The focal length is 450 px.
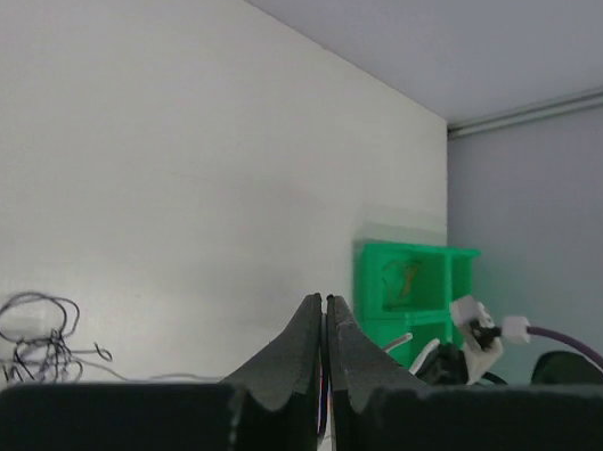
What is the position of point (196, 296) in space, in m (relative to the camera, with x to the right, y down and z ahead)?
(-0.122, 0.084, 0.527)

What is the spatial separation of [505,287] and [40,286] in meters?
0.824

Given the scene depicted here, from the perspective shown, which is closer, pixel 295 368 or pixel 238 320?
pixel 295 368

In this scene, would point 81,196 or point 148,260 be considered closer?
point 81,196

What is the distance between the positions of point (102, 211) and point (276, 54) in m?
0.331

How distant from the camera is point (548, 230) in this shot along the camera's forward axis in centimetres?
85.6

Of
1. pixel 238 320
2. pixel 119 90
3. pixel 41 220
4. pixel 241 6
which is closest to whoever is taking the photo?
pixel 41 220

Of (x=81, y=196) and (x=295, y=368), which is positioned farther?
(x=81, y=196)

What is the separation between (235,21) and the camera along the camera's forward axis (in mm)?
592

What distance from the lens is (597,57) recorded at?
70.0 centimetres

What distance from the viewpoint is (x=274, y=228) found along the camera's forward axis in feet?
2.017

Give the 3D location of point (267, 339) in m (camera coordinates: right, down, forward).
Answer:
(-0.045, 0.153, 0.593)

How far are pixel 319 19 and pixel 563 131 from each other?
0.547m

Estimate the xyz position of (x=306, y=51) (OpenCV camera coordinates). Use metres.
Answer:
(0.008, -0.258, 0.680)

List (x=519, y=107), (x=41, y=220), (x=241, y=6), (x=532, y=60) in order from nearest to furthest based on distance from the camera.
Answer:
(x=41, y=220)
(x=241, y=6)
(x=532, y=60)
(x=519, y=107)

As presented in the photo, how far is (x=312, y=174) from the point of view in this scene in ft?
2.211

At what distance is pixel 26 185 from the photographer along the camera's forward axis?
41.8 cm

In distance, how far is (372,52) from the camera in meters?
0.732

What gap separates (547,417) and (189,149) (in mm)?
535

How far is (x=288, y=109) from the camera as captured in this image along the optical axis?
2.126 ft

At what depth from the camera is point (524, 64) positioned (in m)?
0.737

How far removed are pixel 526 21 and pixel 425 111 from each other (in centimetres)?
30.9

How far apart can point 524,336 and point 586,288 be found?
547 mm
